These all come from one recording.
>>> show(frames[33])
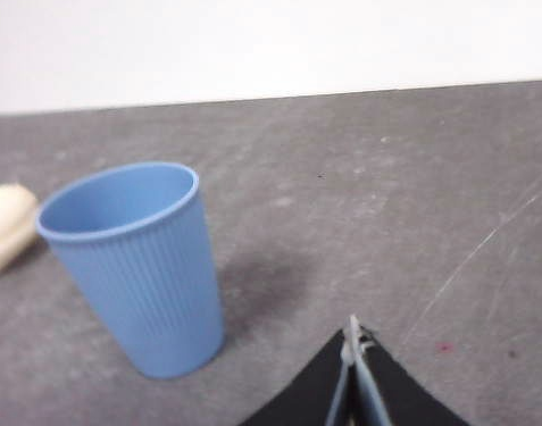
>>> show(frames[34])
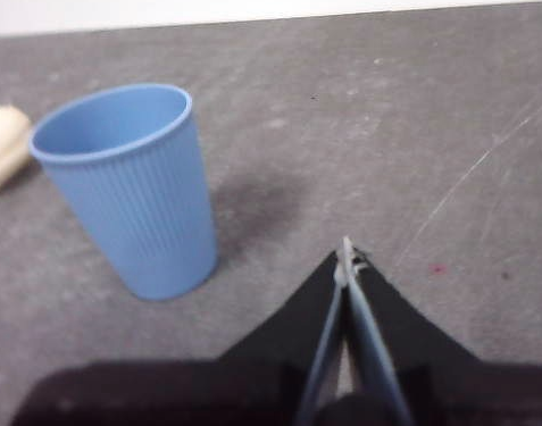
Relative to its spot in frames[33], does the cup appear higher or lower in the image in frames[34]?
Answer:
higher
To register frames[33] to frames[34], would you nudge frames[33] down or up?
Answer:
up
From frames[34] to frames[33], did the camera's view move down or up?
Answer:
up
